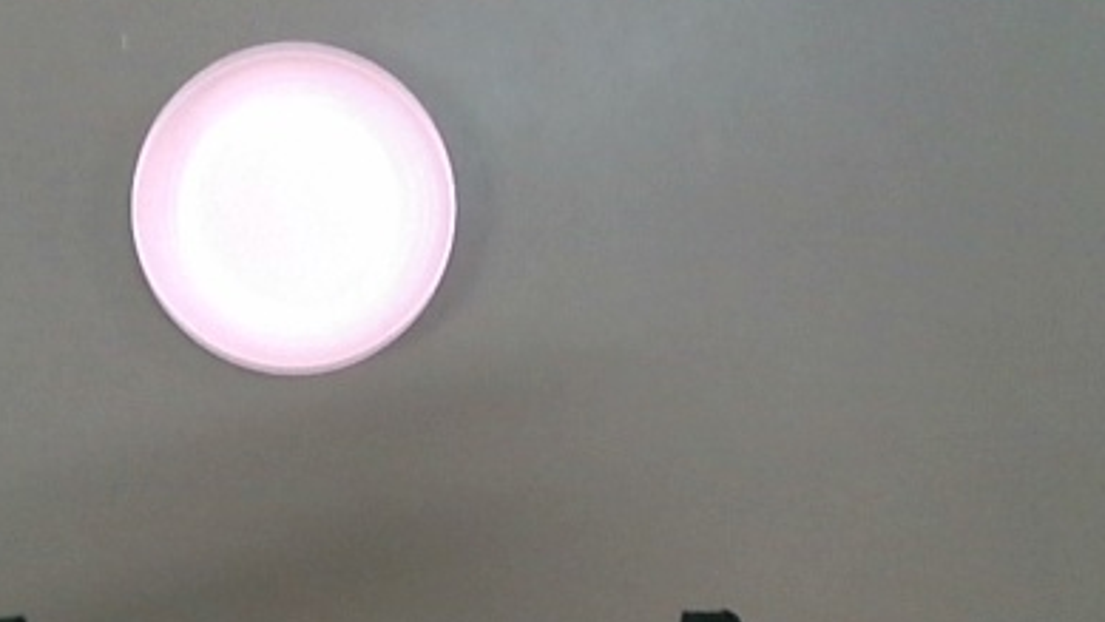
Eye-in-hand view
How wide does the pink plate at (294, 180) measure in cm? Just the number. 19.4
